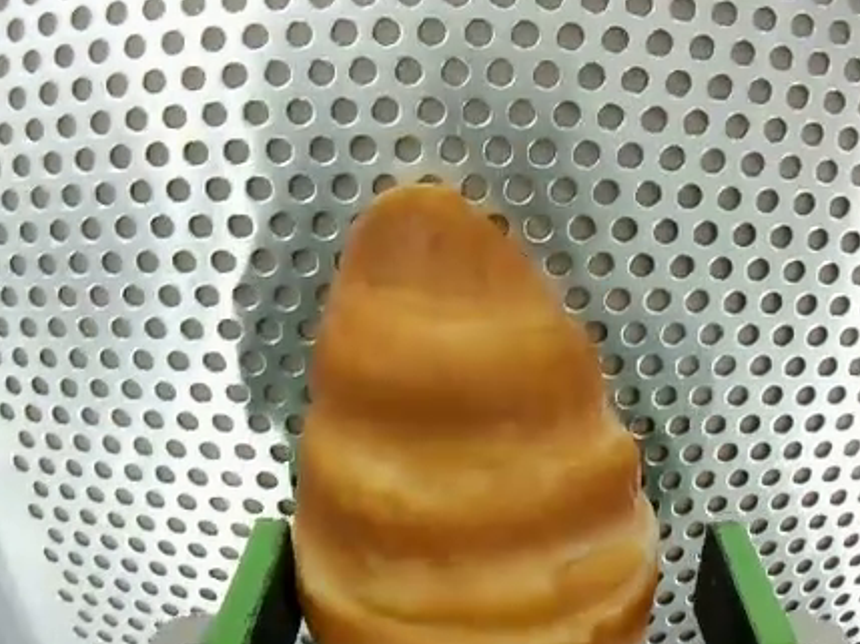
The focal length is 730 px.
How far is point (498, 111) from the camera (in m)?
0.125
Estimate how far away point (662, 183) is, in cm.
13.2
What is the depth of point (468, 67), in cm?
12.3
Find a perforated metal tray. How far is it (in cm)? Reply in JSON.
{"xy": [758, 139], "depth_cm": 12.9}
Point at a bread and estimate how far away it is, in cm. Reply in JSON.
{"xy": [468, 502], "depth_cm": 10.9}
